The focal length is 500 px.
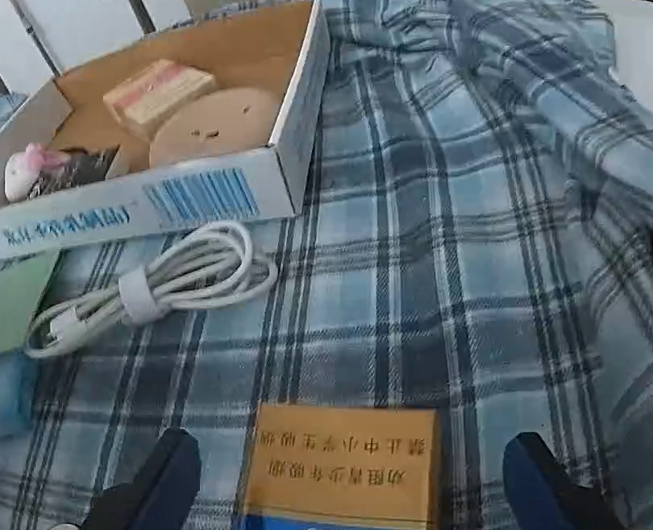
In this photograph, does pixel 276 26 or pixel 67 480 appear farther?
pixel 276 26

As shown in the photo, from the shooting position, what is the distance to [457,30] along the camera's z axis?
263 mm

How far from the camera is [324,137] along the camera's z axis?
0.261 m

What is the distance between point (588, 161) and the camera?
162 mm

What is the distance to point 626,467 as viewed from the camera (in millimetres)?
110

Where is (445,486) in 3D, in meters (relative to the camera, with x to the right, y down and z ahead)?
(0.034, 0.064, 0.131)

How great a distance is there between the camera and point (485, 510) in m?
0.123

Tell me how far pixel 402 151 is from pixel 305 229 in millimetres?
61

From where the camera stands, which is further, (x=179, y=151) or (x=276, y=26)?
(x=276, y=26)

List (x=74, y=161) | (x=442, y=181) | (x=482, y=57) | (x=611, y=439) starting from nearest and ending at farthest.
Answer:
1. (x=611, y=439)
2. (x=442, y=181)
3. (x=482, y=57)
4. (x=74, y=161)

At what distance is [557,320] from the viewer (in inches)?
6.21

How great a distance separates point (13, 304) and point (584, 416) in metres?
0.246

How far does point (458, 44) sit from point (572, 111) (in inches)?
4.63

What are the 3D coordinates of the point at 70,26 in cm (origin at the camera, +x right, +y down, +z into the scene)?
(-91.2, -86.5, 145.2)

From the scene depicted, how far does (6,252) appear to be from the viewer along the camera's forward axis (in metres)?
0.253

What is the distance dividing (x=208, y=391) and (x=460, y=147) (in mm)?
156

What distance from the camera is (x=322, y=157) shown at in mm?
249

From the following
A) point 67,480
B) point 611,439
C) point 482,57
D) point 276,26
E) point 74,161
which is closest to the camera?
point 611,439

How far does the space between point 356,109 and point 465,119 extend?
6.4 cm

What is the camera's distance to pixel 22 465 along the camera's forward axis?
170mm

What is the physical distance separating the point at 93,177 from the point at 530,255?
0.736 ft

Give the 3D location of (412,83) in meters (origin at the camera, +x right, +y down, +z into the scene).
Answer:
(0.048, -0.105, 0.269)

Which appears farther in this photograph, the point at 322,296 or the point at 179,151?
the point at 179,151
